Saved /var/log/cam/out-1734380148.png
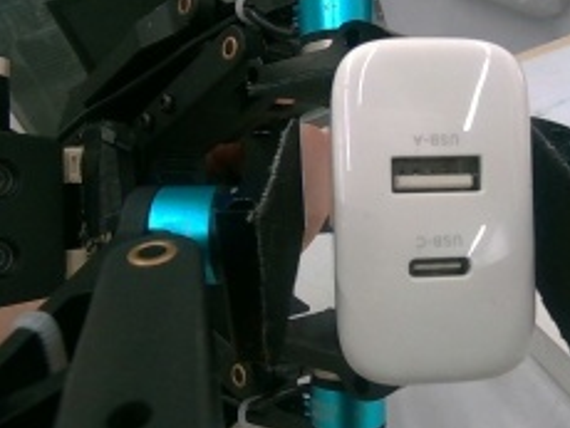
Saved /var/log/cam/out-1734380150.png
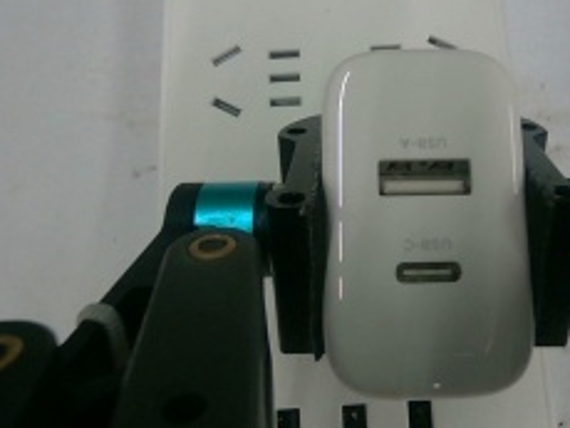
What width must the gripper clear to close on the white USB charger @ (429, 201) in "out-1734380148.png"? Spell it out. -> thirty-four millimetres
